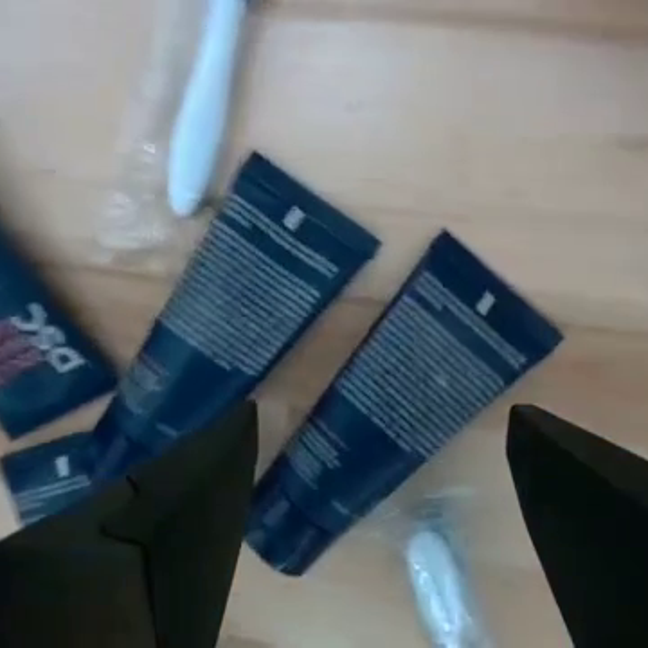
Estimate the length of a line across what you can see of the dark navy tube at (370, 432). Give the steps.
Actual span ≈ 10.7 cm
Endpoints: (261, 556), (503, 283)
Span in pixels = √((503 - 261)² + (556 - 283)²) = 365 px
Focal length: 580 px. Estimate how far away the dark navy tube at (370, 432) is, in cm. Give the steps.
Depth = focal length × actual span / span in pixels = 580 × 10.7 / 365 = 17.0 cm
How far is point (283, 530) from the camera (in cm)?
17.1
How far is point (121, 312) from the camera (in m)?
0.184
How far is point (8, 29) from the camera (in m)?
0.171
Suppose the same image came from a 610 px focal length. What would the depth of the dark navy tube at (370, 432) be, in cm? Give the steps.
Depth = focal length × actual span / span in pixels = 610 × 10.7 / 365 = 17.9 cm
